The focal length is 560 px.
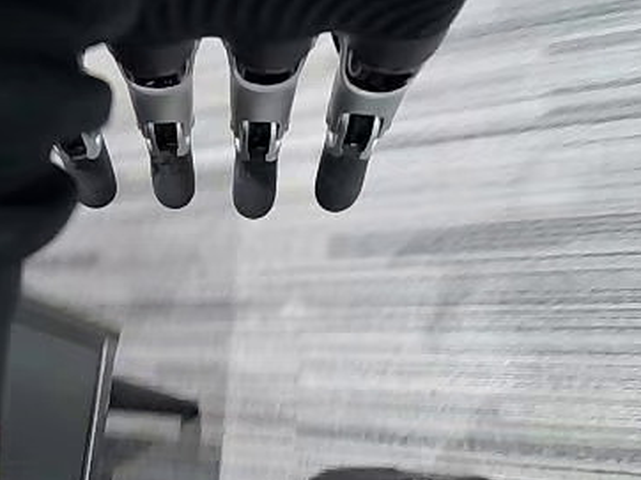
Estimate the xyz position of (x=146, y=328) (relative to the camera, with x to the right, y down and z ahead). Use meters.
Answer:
(-0.218, 0.108, 0.672)

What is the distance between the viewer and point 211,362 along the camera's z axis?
0.634 meters

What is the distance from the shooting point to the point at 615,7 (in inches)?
27.12

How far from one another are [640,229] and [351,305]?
0.269 m

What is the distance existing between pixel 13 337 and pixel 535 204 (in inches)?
20.22

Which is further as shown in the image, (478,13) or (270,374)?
(478,13)

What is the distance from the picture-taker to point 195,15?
0.083 meters

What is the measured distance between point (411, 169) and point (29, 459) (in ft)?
1.643

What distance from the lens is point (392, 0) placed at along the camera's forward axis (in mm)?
90

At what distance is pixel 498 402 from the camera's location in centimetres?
55.9

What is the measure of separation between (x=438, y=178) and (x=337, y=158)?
1.671 feet

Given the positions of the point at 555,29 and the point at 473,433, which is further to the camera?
the point at 555,29

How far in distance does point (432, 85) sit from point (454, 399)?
351mm

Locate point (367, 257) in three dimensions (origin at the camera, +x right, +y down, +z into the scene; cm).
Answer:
(4.9, 2.1, 64.2)

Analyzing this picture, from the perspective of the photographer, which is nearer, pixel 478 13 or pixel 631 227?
pixel 631 227

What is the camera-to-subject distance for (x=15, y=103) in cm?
5.5

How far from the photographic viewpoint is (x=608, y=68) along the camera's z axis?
2.184 feet

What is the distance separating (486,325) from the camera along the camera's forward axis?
590mm

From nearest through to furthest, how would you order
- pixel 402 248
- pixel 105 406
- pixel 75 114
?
pixel 75 114 → pixel 105 406 → pixel 402 248

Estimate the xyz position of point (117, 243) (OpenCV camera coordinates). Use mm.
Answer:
(-272, 1, 730)

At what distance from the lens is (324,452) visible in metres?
0.569

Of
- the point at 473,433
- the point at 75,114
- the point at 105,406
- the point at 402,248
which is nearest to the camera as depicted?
the point at 75,114

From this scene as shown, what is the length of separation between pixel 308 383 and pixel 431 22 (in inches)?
21.12
